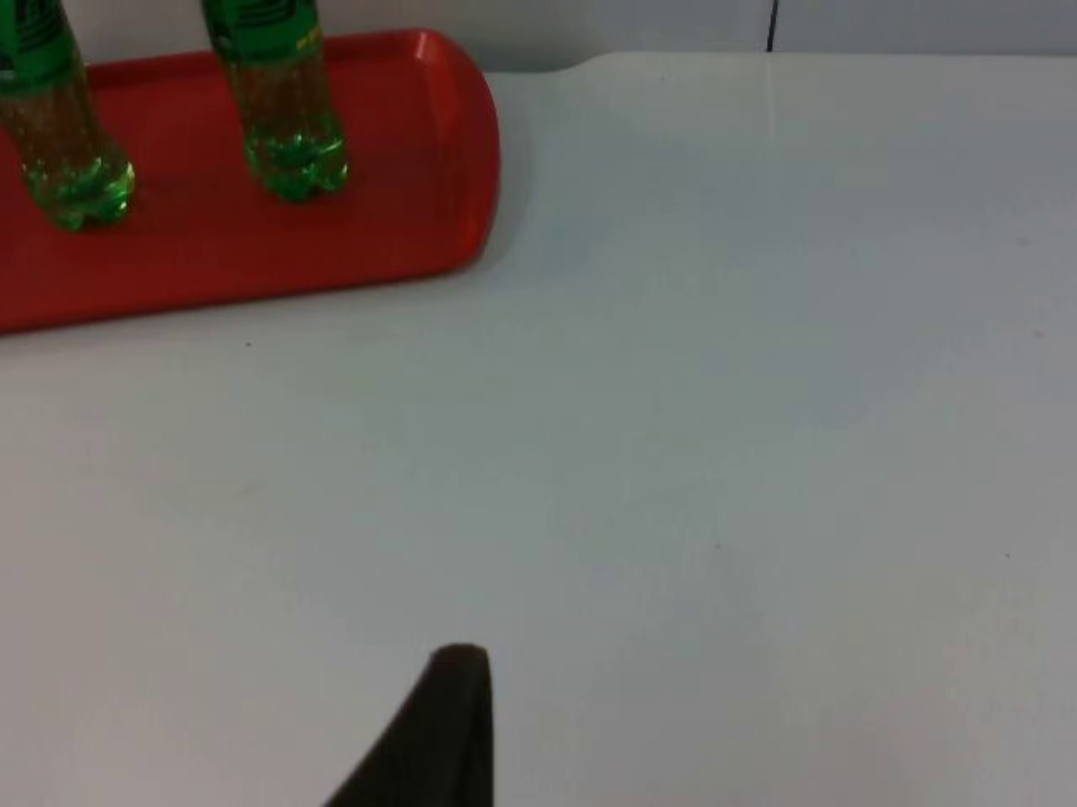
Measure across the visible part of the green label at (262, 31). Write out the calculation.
True span: about 5.7 cm
Edge pixels: (209, 31), (318, 31)
Span in pixels = 318 - 209 = 109 px
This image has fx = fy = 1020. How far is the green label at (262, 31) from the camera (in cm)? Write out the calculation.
Distance from the camera = focal length * true span / span in pixels = 1020 * 5.7 / 109 = 53.3 cm
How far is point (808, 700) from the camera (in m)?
0.417
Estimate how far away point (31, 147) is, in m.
0.583
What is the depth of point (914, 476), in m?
0.486
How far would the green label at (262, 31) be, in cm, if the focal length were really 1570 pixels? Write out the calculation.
Distance from the camera = focal length * true span / span in pixels = 1570 * 5.7 / 109 = 82.1 cm
